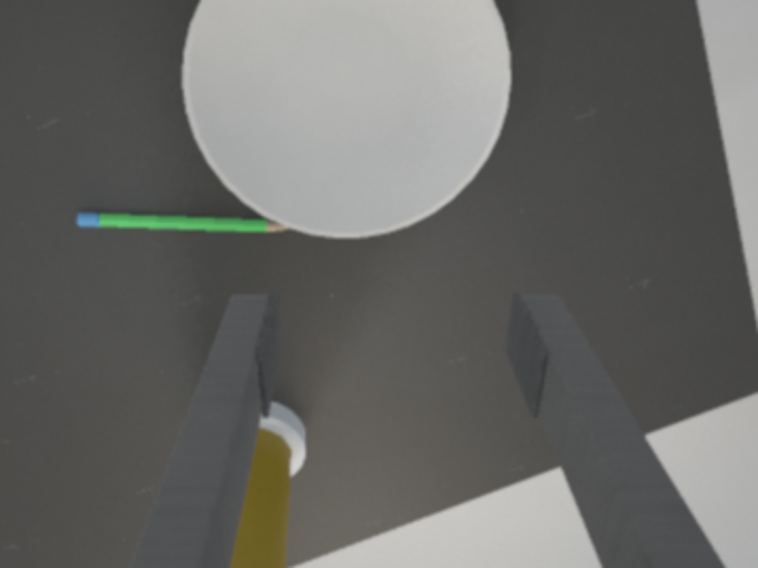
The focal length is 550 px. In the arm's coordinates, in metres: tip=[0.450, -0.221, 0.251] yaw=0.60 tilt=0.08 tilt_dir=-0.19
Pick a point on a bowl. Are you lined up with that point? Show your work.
Bowl: at (346, 75)
Where the gripper would land: (350, 86)
Offset right in the image ≈ -0.003 m
Offset up in the image ≈ 0.007 m
Image right, in the arm's axes = (cos(yaw), sin(yaw)) = (cos(0.60), sin(0.60)) = (0.825, 0.565)
Image up, in the arm's axes = (-sin(yaw), cos(yaw)) = (-0.565, 0.825)
Move = offset right × image right + offset up × image up = -0.003 × (0.825, 0.565) + 0.007 × (-0.565, 0.825) = (-0.006, 0.004) m
Goal = tip + move = (0.450, -0.221) + (-0.006, 0.004) = (0.444, -0.217) m
Length of the move = √((-0.006)² + 0.004²) = 0.007 m
Lined up (within 0.02 m)? 0.007 < 0.02, so yes
